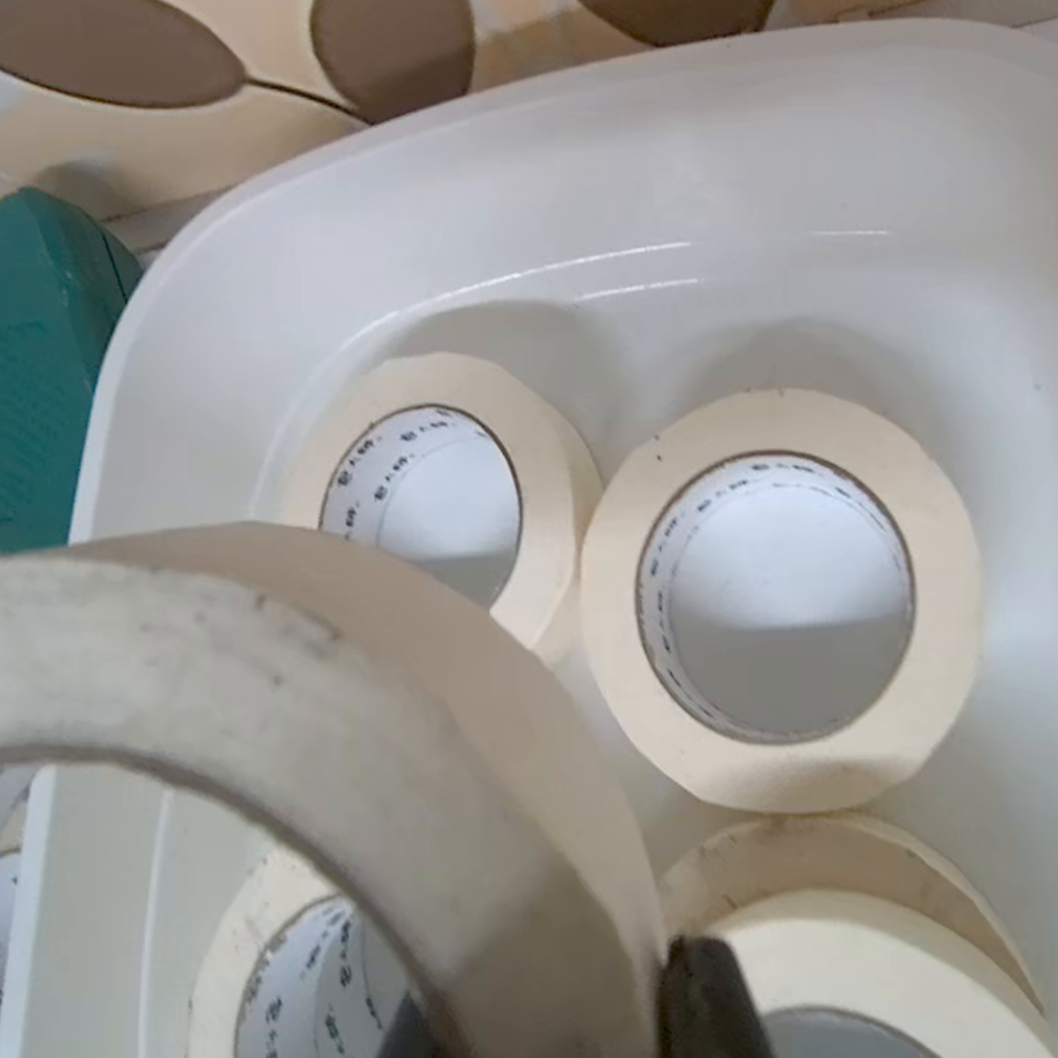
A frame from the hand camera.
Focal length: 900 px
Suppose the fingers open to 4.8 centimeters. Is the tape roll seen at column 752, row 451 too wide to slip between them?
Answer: yes
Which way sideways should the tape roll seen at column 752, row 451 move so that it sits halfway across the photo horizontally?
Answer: left
